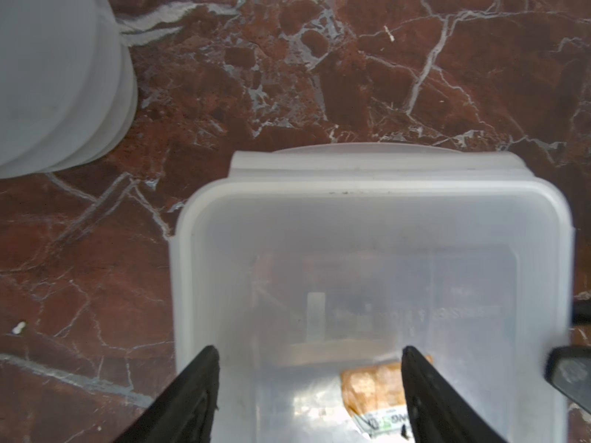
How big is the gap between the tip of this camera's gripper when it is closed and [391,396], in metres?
0.08

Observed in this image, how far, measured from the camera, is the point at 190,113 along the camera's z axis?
0.558ft

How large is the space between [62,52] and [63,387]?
0.19 meters

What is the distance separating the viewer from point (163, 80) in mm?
167

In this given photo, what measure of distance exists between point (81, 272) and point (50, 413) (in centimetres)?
8.6

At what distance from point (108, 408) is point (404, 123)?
0.28 metres

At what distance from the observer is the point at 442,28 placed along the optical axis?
0.19 meters

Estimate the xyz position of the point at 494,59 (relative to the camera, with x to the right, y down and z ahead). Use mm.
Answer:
(167, -127, 196)

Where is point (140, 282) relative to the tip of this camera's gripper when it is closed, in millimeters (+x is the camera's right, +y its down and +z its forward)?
(-108, -12, 76)

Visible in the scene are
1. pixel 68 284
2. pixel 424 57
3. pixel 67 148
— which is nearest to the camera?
pixel 67 148

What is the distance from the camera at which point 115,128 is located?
14.2 centimetres

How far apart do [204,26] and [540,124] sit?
283mm

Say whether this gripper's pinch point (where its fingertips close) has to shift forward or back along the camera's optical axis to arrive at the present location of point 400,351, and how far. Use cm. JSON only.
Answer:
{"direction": "forward", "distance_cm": 6.1}

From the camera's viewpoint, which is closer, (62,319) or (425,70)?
(62,319)

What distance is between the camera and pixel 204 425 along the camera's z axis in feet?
0.28

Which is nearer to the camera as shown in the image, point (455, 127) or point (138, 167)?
point (138, 167)

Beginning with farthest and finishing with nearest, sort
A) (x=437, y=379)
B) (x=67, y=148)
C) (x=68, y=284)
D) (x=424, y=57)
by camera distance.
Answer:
(x=424, y=57) → (x=68, y=284) → (x=67, y=148) → (x=437, y=379)

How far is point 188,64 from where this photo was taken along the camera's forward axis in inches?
6.64

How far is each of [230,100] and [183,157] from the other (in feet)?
0.16

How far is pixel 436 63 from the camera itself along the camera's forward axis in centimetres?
19.0

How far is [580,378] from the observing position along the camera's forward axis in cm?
10.0

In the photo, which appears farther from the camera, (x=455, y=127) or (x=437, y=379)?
(x=455, y=127)

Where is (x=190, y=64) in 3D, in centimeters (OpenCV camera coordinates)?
(-6.8, -9.7, 16.9)

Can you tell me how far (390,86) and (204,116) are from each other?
0.14 meters

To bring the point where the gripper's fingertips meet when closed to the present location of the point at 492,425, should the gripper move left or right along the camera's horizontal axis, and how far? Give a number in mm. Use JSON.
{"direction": "right", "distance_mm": 120}

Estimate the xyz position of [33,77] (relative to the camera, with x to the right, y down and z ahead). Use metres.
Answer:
(-0.080, -0.041, 0.082)

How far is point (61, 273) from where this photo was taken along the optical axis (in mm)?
166
